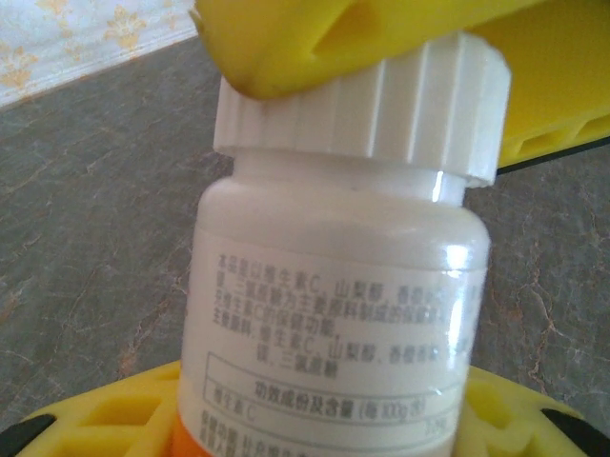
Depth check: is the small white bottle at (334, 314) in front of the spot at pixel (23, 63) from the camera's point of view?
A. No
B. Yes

B.

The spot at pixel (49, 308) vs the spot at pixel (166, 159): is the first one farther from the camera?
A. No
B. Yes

A.

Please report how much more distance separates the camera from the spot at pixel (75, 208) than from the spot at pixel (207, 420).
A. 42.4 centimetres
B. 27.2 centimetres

B.

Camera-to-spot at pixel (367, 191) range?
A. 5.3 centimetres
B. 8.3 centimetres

A.

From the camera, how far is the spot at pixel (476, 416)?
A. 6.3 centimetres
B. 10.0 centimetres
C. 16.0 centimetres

A.

